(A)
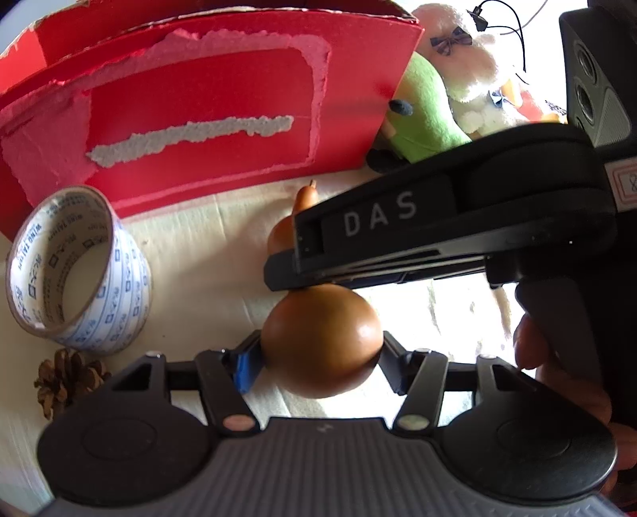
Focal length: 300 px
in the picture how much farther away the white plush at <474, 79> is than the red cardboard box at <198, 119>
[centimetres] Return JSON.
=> {"estimate_cm": 7}
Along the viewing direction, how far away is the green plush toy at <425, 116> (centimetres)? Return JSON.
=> {"estimate_cm": 19}
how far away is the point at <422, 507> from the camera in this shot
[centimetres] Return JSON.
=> {"estimate_cm": 4}
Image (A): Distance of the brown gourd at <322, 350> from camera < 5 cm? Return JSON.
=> {"estimate": false}
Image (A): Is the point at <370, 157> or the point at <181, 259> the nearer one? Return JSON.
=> {"estimate": "point at <181, 259>"}
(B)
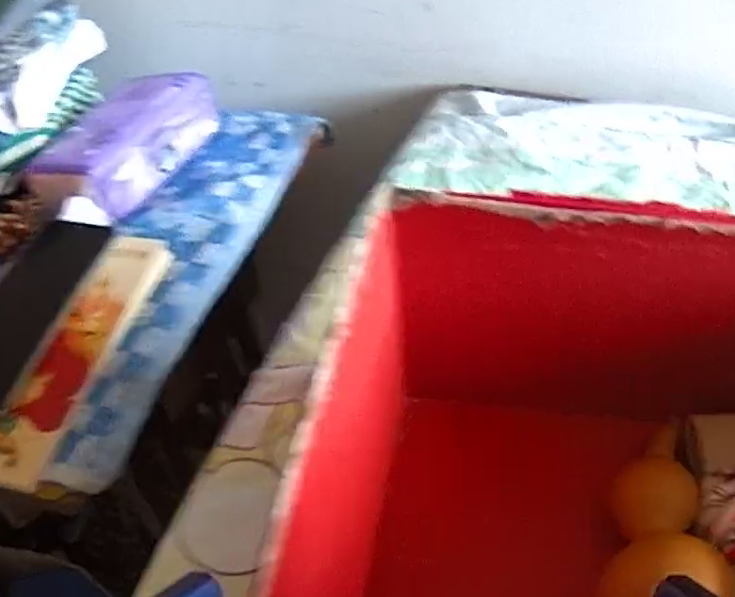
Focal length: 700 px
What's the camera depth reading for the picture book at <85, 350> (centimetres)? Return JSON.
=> {"estimate_cm": 43}
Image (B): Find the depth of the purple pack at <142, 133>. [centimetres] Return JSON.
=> {"estimate_cm": 55}
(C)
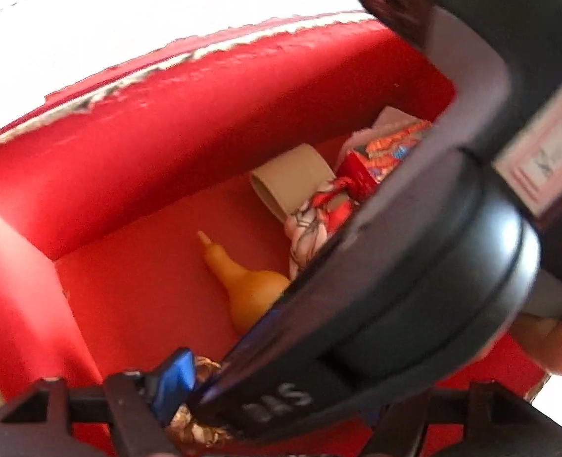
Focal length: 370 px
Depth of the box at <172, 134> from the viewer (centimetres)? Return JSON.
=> {"estimate_cm": 17}
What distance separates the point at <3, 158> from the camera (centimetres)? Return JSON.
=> {"estimate_cm": 11}
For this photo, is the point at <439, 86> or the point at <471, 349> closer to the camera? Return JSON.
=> {"estimate": "point at <471, 349>"}
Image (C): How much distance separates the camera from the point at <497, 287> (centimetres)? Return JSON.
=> {"estimate_cm": 5}
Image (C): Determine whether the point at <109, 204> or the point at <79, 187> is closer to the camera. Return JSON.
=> {"estimate": "point at <79, 187>"}
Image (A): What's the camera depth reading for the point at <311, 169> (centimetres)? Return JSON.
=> {"estimate_cm": 21}
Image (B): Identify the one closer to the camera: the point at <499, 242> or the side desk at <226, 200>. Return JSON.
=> {"estimate": "point at <499, 242>"}
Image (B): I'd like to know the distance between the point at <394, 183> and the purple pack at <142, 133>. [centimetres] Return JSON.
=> {"estimate_cm": 21}
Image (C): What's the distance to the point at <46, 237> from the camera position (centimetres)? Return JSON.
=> {"estimate_cm": 18}
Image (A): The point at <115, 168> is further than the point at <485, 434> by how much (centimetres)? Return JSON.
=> {"estimate_cm": 8}
